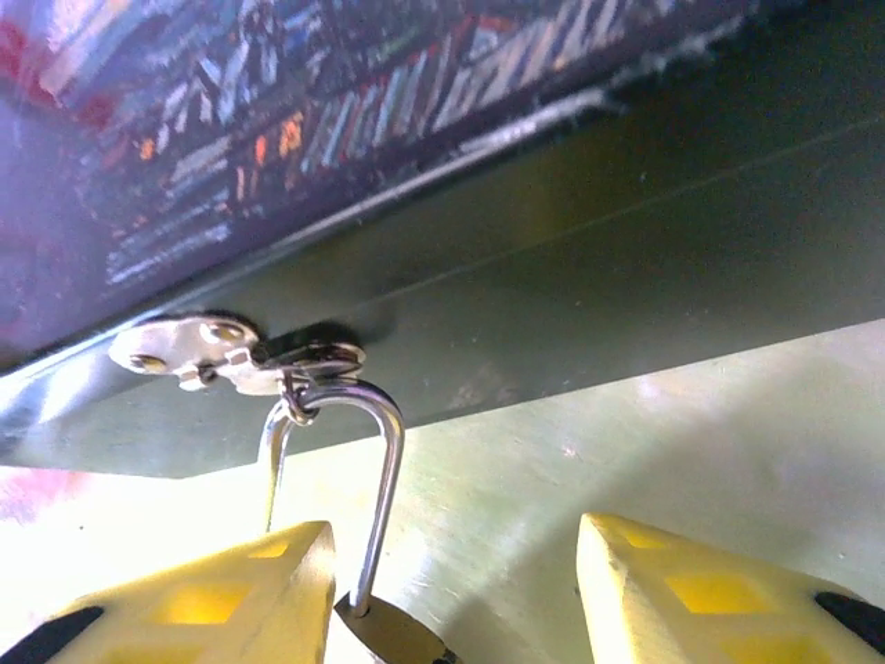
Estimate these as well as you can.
[INFO] pre-approach end effector alignment for the brass padlock: Left by 0.01 meters / down by 0.04 meters
